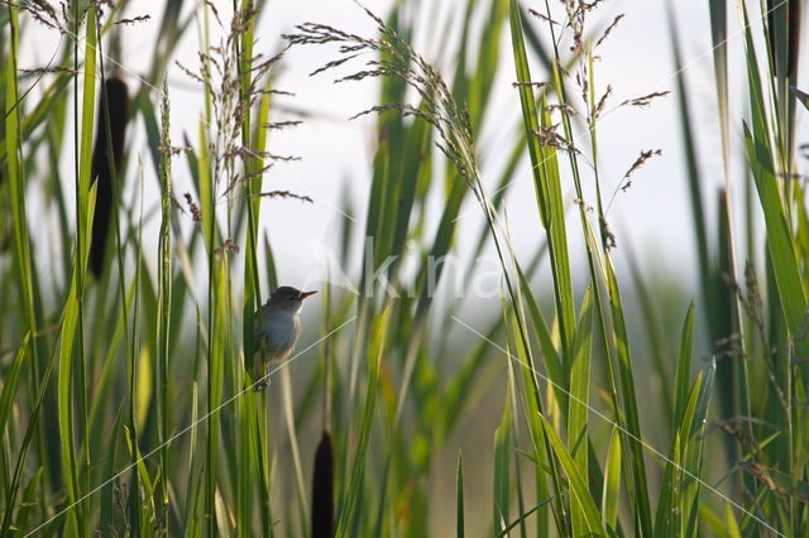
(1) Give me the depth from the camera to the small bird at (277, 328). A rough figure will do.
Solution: That's 49 inches.
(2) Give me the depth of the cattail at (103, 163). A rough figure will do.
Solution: That's 46 inches.
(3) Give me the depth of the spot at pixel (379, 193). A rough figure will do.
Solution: That's 45 inches.
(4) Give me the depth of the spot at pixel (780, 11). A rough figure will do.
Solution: That's 39 inches.
